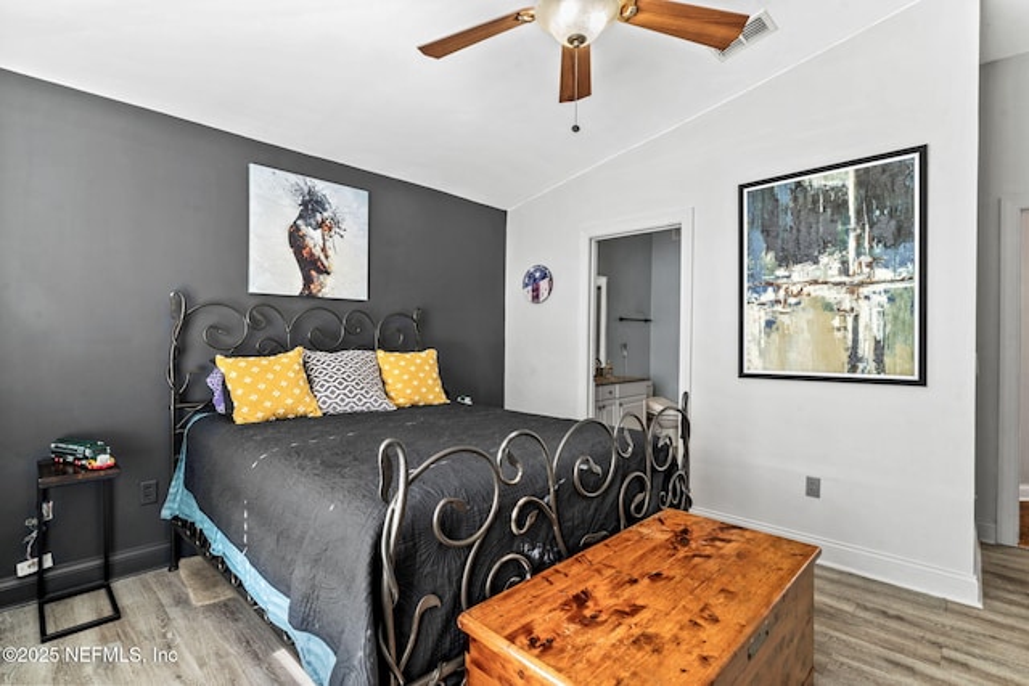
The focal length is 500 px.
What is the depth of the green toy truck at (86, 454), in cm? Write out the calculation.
Endpoints: (50, 451), (114, 456)
Real size: about 29.7 cm
Apparent size = sqrt((114 - 50)^2 + (456 - 451)^2) = 64 px
Depth = focal length * real size / apparent size = 500 * 29.7 / 64 = 232.0 cm
